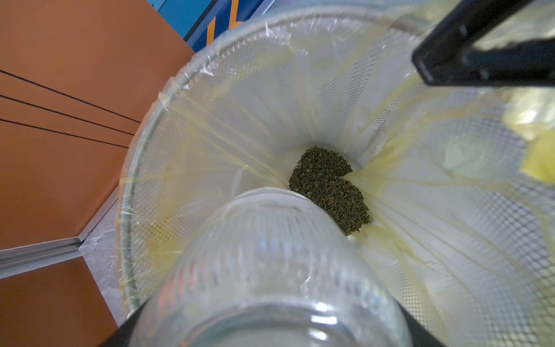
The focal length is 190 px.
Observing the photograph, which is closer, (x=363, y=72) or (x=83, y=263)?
(x=363, y=72)

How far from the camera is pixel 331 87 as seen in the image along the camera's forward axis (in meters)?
0.18

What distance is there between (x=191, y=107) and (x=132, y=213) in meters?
0.09

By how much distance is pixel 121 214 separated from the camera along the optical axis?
0.14 metres

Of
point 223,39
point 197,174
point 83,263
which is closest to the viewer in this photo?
point 223,39

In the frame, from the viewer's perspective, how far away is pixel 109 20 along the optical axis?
0.30 metres

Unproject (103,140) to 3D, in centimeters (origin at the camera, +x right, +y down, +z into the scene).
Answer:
(-37.1, -6.1, 42.9)

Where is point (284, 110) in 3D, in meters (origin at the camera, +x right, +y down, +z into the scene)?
(0.013, -0.059, 0.207)

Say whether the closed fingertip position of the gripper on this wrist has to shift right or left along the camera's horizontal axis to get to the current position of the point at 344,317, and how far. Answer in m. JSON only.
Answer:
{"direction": "right", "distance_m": 0.017}

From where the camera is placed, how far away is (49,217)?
0.46 meters

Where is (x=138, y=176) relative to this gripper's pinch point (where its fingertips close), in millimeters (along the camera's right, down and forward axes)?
(-103, -46, 54)

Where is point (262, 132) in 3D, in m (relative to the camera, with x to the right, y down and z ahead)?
(-0.010, -0.041, 0.224)

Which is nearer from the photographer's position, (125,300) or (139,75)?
(125,300)

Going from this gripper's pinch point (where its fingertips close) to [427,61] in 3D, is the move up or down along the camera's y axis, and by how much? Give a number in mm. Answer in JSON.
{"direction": "up", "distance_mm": 89}

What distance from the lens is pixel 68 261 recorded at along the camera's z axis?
21.11 inches

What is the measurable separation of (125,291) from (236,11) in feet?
1.70

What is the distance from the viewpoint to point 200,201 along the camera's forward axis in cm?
19.8

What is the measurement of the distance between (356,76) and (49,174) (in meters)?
0.58

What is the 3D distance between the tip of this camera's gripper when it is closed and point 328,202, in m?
0.23

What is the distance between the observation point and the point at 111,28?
311 millimetres

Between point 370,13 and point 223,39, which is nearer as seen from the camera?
point 370,13

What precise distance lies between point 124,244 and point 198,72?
131 mm

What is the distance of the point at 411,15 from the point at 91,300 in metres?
0.80

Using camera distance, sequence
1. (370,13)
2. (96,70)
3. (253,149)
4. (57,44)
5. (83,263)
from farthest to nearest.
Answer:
(83,263), (96,70), (57,44), (253,149), (370,13)

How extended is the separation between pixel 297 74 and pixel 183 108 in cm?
9.8

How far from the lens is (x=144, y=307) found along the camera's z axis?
5.7 cm

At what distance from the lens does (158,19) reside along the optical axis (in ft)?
1.14
